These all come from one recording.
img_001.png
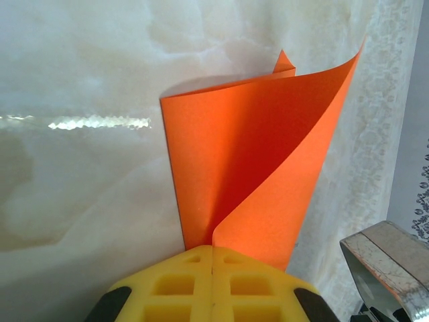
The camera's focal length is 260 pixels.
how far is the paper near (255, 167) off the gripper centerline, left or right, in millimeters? 14 mm to the right
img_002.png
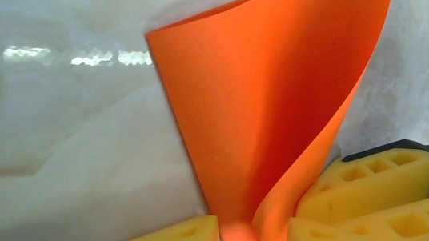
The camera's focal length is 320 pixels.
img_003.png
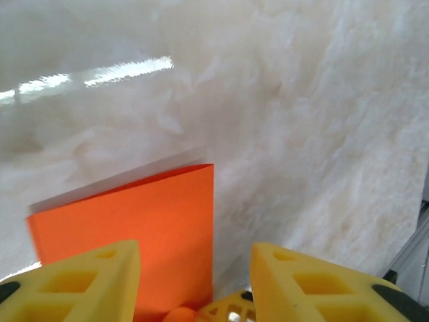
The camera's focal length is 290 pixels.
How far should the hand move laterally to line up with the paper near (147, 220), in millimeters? 26 mm to the left
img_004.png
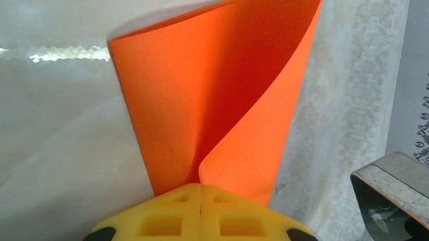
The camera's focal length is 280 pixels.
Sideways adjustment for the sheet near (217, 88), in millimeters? 5 mm to the right
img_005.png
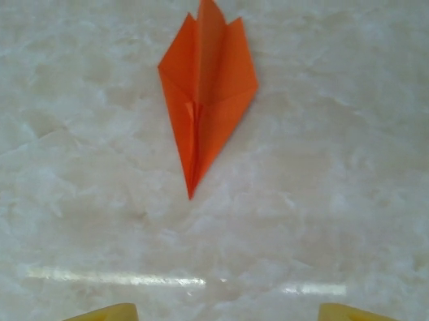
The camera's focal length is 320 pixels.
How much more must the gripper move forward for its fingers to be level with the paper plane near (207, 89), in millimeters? 263 mm
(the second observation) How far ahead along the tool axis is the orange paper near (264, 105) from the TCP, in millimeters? 21 mm
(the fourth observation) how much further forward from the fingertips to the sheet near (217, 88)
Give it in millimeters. 13 mm
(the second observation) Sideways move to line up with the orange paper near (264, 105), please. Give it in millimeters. 3 mm to the right
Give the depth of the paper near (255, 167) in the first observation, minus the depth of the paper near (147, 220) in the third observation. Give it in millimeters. -63 mm
